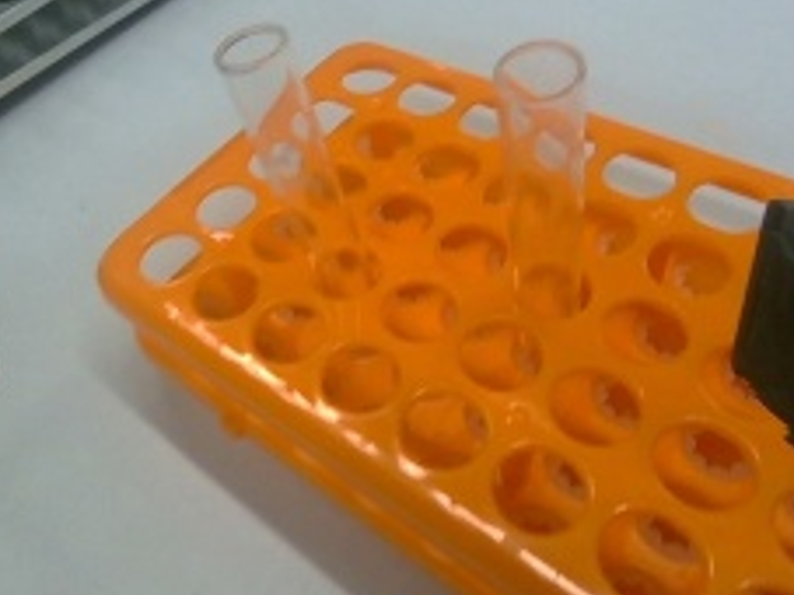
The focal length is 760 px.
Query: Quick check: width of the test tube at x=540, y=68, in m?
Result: approximately 0.014m
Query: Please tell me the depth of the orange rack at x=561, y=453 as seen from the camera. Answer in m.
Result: approximately 0.152m
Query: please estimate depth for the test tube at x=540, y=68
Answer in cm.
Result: approximately 13.3cm
